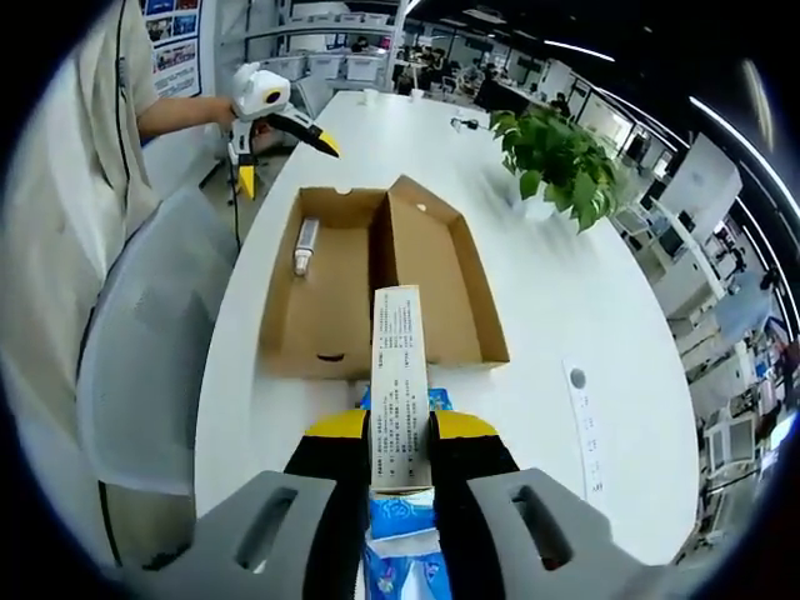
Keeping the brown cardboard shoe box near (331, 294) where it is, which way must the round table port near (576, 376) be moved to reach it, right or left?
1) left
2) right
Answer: 1
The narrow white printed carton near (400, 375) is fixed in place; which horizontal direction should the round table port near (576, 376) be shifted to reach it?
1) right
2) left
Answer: 2
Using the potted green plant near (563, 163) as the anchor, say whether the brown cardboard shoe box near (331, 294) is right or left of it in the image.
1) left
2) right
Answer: 1
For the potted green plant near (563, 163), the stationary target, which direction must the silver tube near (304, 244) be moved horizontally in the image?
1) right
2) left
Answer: 1
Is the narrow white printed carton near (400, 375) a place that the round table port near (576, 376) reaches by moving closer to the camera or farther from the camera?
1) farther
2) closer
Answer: 2
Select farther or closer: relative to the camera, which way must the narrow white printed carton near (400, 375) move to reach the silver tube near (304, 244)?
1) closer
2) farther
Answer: 2
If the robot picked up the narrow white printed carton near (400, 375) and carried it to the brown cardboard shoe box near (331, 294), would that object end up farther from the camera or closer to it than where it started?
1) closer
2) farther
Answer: 2
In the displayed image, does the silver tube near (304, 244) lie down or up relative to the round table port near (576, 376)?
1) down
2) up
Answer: 2
